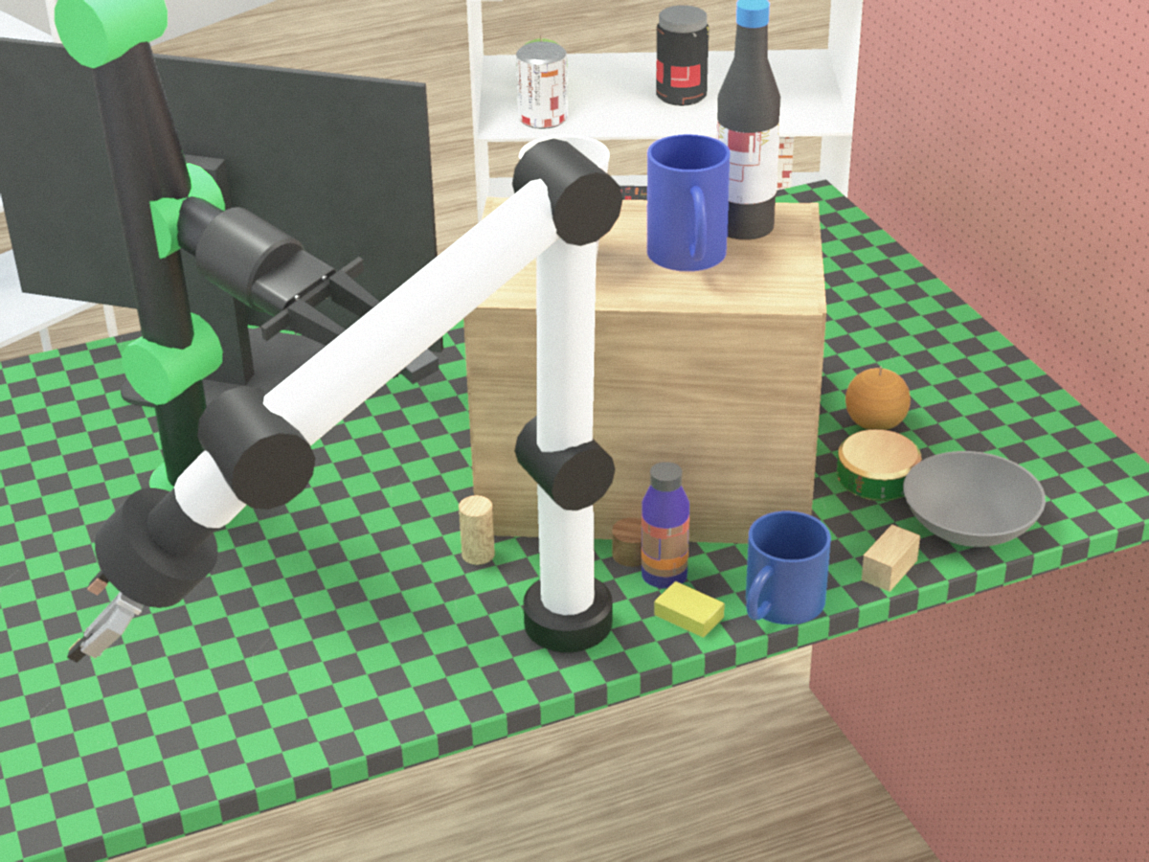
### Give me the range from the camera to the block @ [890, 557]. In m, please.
1.80 meters

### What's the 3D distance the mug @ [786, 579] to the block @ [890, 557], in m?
0.12 meters

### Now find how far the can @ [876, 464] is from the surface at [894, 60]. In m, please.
0.66 meters

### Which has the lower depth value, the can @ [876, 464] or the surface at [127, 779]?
The surface at [127, 779]

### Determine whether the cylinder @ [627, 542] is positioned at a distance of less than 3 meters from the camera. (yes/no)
Yes

